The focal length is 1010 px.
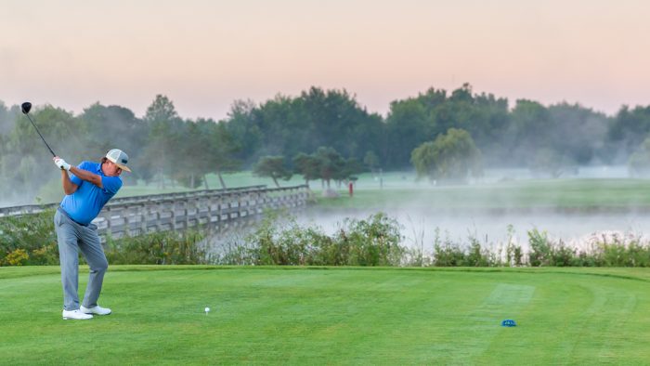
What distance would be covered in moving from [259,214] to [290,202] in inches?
485

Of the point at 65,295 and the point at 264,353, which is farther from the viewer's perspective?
the point at 65,295

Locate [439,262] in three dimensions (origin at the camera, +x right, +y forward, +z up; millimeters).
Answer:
(2522, 22297, -1746)

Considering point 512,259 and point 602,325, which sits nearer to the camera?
point 602,325

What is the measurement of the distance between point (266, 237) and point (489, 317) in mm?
12595

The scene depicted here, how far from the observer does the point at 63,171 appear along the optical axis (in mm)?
11422

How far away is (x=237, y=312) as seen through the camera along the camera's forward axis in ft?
39.4

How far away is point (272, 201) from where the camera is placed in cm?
6962

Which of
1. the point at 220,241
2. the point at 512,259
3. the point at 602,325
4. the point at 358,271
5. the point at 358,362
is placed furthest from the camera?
the point at 220,241

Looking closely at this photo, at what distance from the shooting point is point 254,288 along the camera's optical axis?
14406mm

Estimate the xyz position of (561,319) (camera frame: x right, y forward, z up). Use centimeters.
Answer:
(269, 1155, -155)

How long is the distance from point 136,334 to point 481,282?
21.1 feet

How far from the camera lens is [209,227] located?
51969 millimetres

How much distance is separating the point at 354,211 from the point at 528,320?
213ft

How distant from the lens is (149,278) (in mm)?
15852

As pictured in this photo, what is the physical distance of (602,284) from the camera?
15.0 metres

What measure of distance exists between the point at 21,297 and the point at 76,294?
1.83 metres

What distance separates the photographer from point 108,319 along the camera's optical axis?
11617mm

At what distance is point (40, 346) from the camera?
9891 millimetres

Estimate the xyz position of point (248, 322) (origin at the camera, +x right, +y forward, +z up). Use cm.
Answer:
(-85, 1127, -155)

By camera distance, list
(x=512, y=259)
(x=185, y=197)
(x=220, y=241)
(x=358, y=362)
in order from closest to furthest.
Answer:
(x=358, y=362)
(x=512, y=259)
(x=220, y=241)
(x=185, y=197)

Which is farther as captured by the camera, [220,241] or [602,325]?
[220,241]

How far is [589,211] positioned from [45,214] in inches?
1887
